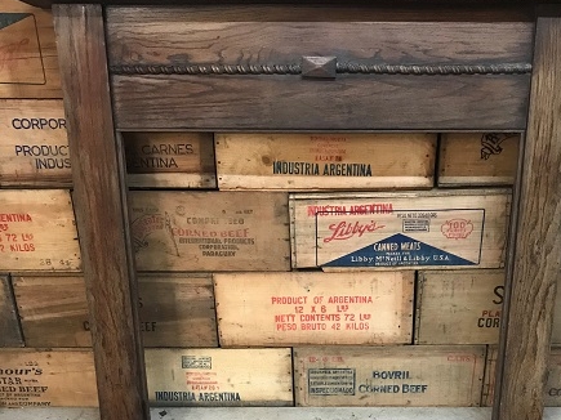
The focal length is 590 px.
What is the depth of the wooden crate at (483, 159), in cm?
150.0
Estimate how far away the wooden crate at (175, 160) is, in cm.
151.6
